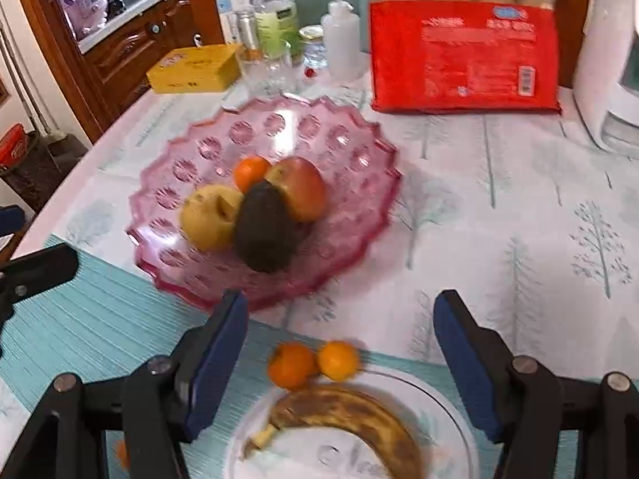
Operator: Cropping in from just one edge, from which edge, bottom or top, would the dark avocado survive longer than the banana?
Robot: bottom
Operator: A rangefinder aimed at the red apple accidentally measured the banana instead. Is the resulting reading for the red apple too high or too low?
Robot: too low
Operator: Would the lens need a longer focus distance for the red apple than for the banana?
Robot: yes
